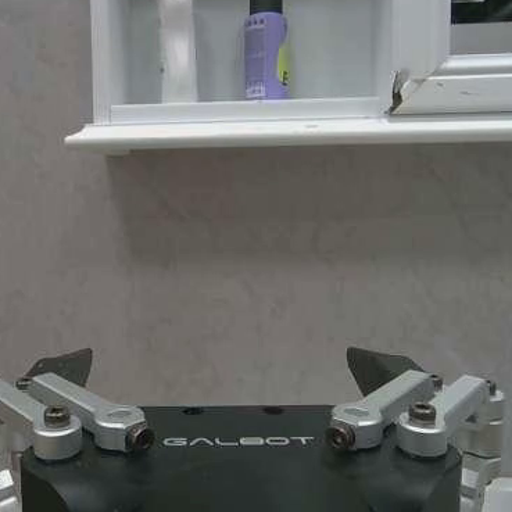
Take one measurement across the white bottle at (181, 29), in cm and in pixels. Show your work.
Real span ≈ 3.4 cm
Edge pixels: (160, 30), (193, 29)
Span in pixels = √((193 - 160)² + (30 - 29)²) = 33 px
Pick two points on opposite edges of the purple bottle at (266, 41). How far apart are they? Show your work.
Real span ≈ 4.1 cm
Edge pixels: (245, 43), (285, 41)
Span in pixels = √((285 - 245)² + (43 - 41)²) = 40 px
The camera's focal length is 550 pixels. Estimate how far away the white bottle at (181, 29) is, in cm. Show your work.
Depth = focal length × real span / span in pixels = 550 × 3.4 / 33 = 56.7 cm
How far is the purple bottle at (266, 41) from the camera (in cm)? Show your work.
Depth = focal length × real span / span in pixels = 550 × 4.1 / 40 = 56.4 cm
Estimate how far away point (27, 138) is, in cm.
65.0
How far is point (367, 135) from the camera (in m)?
0.478
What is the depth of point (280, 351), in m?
0.629
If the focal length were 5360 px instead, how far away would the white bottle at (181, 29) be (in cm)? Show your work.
Depth = focal length × real span / span in pixels = 5360 × 3.4 / 33 = 552.2 cm
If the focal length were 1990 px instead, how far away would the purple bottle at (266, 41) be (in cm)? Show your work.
Depth = focal length × real span / span in pixels = 1990 × 4.1 / 40 = 204.0 cm
